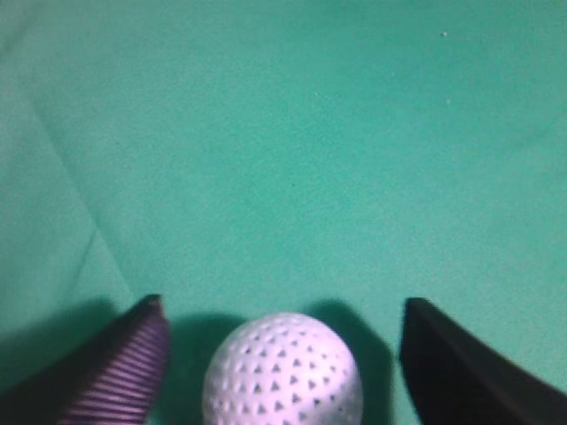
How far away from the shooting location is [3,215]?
20.6 centimetres

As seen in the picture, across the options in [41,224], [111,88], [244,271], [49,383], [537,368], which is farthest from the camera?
[111,88]

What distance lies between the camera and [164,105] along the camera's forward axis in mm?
251

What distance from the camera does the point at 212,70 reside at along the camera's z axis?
0.879 feet

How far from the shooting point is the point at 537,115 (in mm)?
221

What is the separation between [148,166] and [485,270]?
0.16 m

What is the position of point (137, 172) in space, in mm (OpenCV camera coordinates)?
(-74, -12, 219)

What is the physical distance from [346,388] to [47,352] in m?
0.12

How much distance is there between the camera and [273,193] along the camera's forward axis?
0.20m

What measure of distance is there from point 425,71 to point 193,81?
0.14 meters

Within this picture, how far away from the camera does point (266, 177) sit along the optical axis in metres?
0.21

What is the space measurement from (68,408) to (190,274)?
0.11 m

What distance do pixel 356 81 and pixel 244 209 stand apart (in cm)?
10.7

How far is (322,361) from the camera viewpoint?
0.365ft

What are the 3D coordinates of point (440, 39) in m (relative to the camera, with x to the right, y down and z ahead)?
(0.093, -0.094, 0.261)

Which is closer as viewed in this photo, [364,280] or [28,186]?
[364,280]

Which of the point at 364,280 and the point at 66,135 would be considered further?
the point at 66,135

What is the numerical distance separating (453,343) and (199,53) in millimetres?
242

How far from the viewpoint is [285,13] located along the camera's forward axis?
0.29m

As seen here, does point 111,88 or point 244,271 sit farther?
point 111,88

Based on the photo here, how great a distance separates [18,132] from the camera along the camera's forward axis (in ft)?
0.80

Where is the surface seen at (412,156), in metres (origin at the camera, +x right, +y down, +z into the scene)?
(0.062, -0.020, 0.212)

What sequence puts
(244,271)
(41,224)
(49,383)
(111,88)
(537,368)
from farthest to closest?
(111,88), (41,224), (244,271), (537,368), (49,383)
